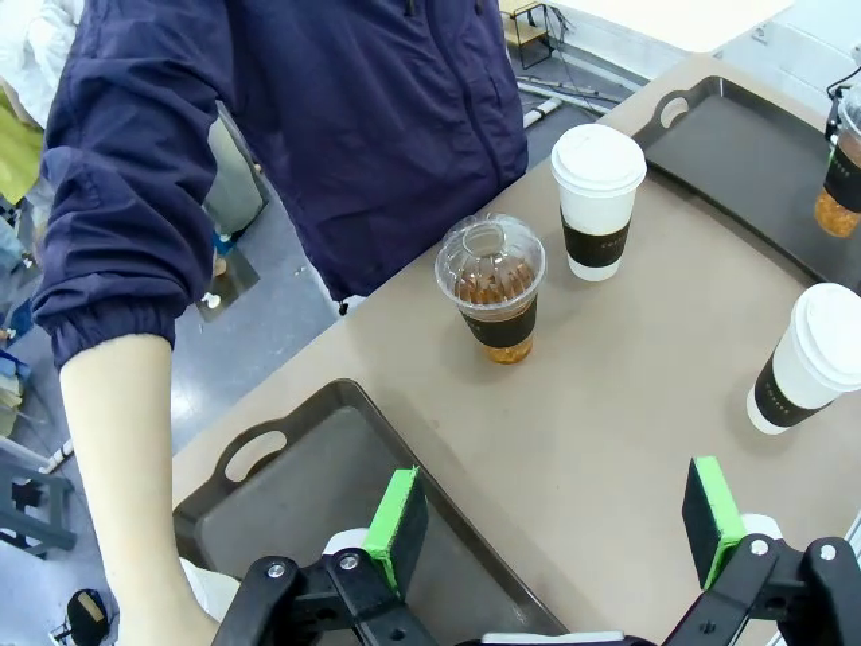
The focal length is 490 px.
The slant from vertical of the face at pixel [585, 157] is 84 degrees.
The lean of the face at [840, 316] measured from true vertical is 84 degrees.
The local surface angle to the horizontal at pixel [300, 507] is 0 degrees.
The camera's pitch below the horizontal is 57 degrees.
